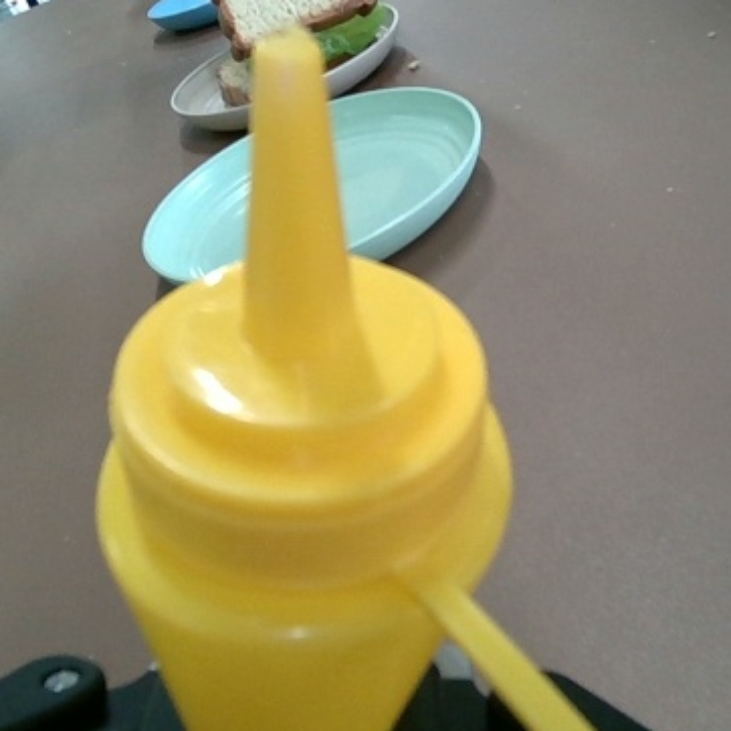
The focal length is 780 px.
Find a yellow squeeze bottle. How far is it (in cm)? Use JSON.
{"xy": [305, 495], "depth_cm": 6.9}
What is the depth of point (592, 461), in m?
0.255
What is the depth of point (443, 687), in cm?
11.6
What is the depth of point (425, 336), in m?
0.078
